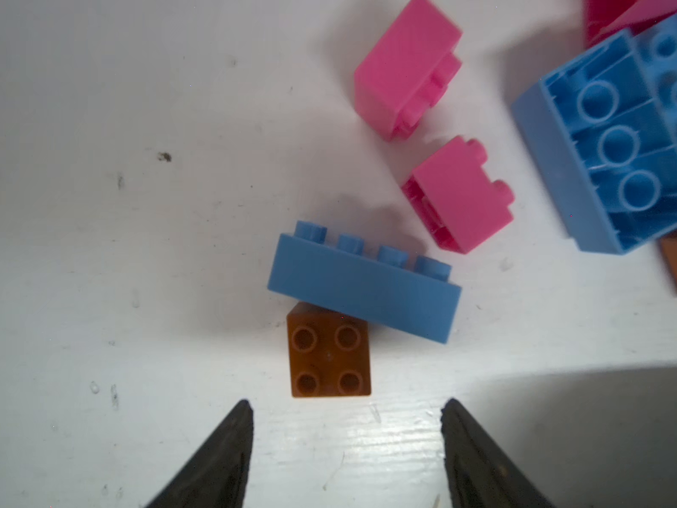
Input: If the picture were flipped upside down, would the long blue brick located at (328, 276) be below the pink lego located at (402, 77)?
Output: No
Input: Going from the top of the image toward the bottom, which do you get to later: the pink lego located at (402, 77) or the long blue brick located at (328, 276)?
Output: The long blue brick
